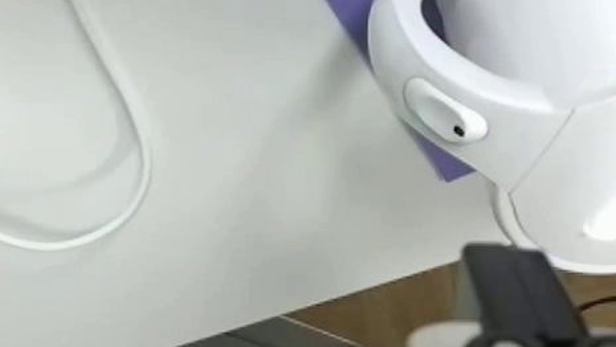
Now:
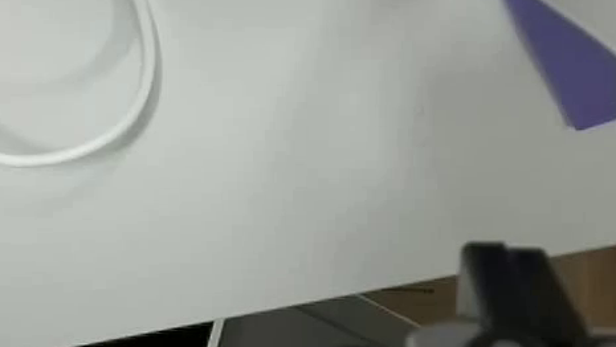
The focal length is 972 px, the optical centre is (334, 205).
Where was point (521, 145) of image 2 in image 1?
[410, 193]
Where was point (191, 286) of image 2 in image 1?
[169, 320]
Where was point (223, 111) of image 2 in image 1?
[197, 192]
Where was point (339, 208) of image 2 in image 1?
[283, 250]
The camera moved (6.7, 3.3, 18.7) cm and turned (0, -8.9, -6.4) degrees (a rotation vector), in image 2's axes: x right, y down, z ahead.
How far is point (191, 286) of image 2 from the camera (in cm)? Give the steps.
In image 1: (169, 320)
Lens distortion: small
Corrected for the turn = (169, 320) rotated by (0, 8.9, 6.4) degrees = (310, 308)
Parallax in x = 310 − 191 = 119 px
Pixels from centre = 310 − 334 = -24 px
Depth = (focal length × move right − pixels from centre × move ahead) / parallax = (972 × 6.7 − (-24) × 18.7) / 119 = (6512.4 − (-448.8)) / 119 = 6961.2 / 119 = 58.5 cm
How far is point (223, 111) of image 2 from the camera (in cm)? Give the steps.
In image 1: (197, 192)
Lens distortion: small
Corrected for the turn = (197, 192) rotated by (0, 8.9, 6.4) degrees = (351, 185)
Parallax in x = 351 − 223 = 128 px
Pixels from centre = 351 − 334 = 17 px
Depth = (focal length × move right − pixels from centre × move ahead) / parallax = (972 × 6.7 − 17 × 18.7) / 128 = (6512.4 − 317.9) / 128 = 6194.5 / 128 = 48.4 cm
